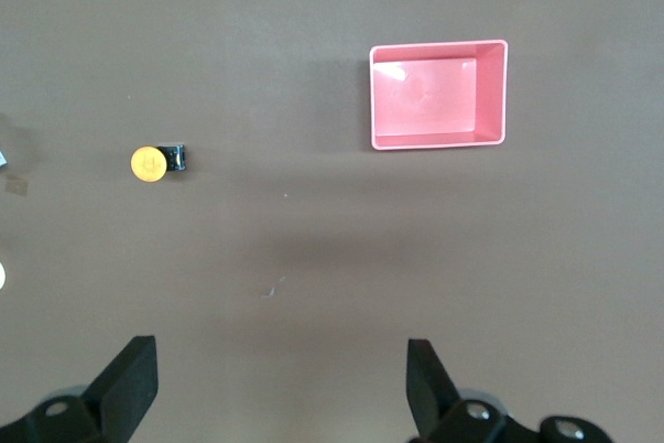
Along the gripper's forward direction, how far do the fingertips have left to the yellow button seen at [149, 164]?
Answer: 31 cm.
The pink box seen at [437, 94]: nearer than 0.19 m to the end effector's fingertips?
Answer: No.
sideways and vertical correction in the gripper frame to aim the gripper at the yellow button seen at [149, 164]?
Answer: Left 17 cm, up 6 cm.
